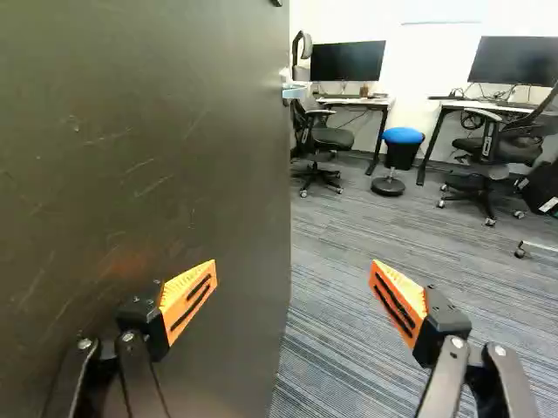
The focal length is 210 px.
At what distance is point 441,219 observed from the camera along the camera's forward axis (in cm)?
172.1

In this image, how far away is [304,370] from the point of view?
2.854 feet

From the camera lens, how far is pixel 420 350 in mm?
114

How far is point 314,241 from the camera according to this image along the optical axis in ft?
5.006

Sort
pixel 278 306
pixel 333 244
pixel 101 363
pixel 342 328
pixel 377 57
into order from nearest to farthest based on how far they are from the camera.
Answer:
pixel 101 363
pixel 278 306
pixel 342 328
pixel 333 244
pixel 377 57

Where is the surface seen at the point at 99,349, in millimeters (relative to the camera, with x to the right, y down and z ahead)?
(-93, 66, 101)

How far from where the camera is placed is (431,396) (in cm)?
7.8

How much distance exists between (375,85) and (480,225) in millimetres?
1859

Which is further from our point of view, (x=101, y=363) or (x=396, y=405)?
(x=396, y=405)

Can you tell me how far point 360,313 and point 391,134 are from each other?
148.8 centimetres

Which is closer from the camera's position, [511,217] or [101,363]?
[101,363]

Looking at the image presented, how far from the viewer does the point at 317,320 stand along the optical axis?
1.049 metres

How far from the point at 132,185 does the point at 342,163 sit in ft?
9.356

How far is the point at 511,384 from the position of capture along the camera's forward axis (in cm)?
8.0

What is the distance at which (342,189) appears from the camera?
6.841ft

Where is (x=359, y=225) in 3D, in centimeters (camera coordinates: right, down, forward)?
(59.4, 5.5, 167.8)

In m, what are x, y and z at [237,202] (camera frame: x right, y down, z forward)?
(-0.069, -0.022, 0.292)

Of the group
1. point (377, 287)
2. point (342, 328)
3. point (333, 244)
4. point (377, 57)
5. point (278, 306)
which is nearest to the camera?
point (377, 287)

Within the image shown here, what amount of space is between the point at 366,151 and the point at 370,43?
1.184 m

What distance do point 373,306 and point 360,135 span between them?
93.94 inches

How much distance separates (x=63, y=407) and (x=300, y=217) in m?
1.726

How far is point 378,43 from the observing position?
2061 mm
